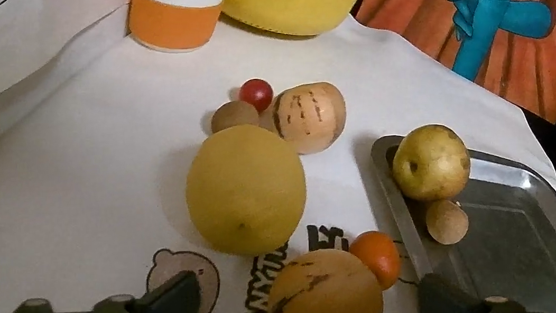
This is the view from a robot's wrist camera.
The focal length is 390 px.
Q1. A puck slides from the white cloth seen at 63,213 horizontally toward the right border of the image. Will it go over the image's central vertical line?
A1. Yes

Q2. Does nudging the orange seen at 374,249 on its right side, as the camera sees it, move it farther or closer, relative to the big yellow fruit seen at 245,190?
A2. Closer

